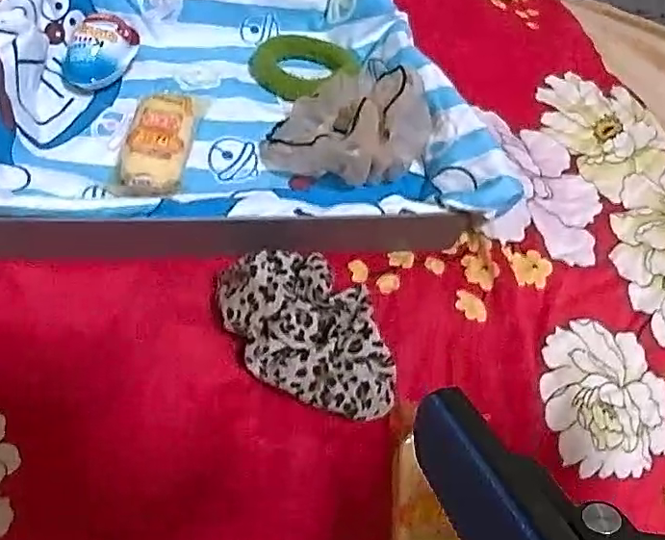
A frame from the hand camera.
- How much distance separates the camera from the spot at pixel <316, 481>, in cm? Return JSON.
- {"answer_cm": 27.8}
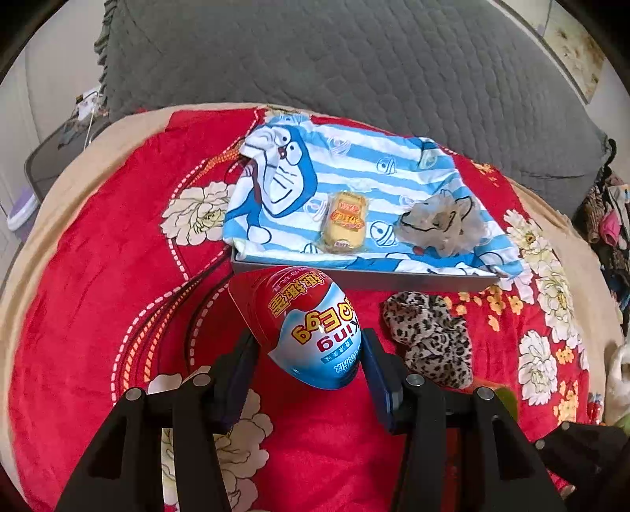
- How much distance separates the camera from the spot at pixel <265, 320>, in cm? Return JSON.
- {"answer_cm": 10.3}
